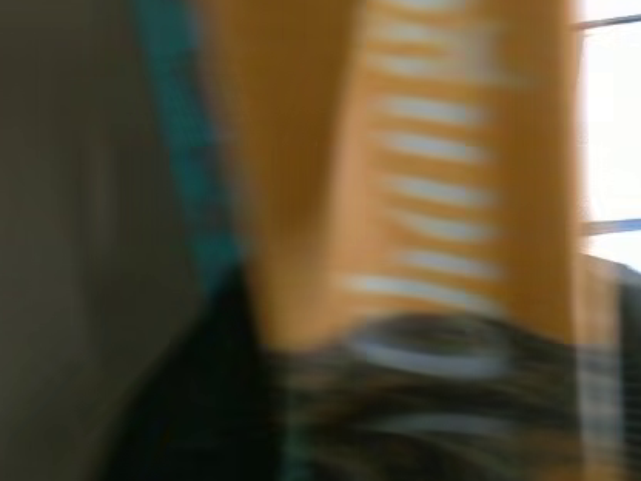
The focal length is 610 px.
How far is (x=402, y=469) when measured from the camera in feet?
0.221

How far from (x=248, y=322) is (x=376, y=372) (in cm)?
1.6

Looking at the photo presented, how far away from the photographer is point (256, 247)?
6.8 centimetres

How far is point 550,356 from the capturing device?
0.211 ft

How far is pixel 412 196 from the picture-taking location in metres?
0.065

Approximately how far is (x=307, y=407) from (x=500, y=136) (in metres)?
0.038

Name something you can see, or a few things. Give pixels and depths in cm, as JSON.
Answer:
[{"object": "cover", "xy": [382, 128], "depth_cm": 6.4}]

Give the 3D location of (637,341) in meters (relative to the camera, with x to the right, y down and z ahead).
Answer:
(0.034, 0.011, 0.064)

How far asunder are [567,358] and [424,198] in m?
0.023

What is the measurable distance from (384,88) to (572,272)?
28mm

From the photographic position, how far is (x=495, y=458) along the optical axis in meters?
0.065

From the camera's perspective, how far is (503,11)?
0.203ft

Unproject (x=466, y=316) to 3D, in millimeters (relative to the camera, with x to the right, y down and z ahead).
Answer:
(16, 8, 66)

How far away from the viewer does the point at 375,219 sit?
0.216ft

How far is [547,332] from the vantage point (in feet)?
0.211
